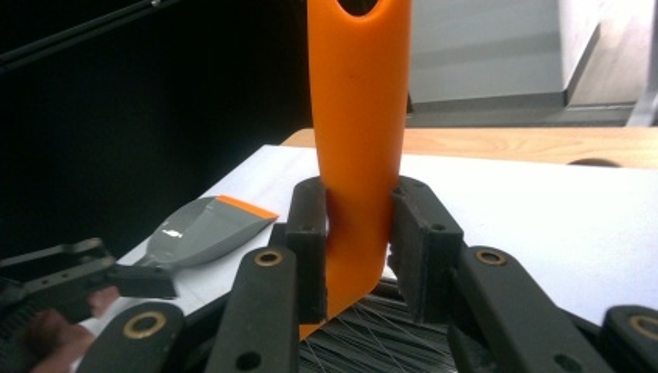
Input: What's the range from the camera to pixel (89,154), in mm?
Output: 797 mm
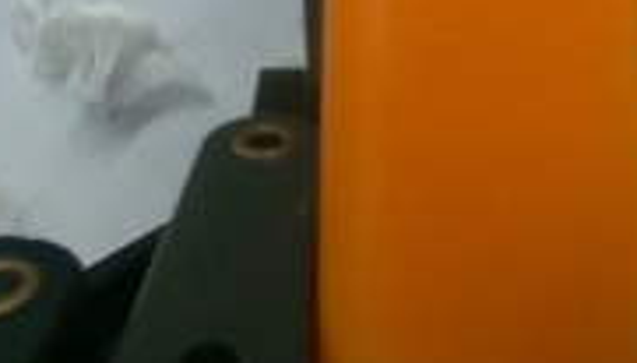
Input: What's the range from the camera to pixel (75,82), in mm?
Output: 214 mm
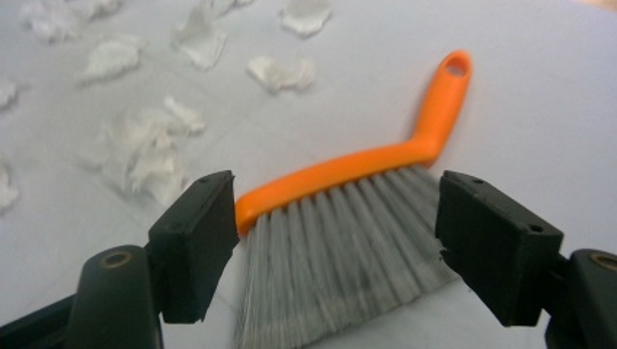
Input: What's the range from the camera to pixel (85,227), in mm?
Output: 165 mm
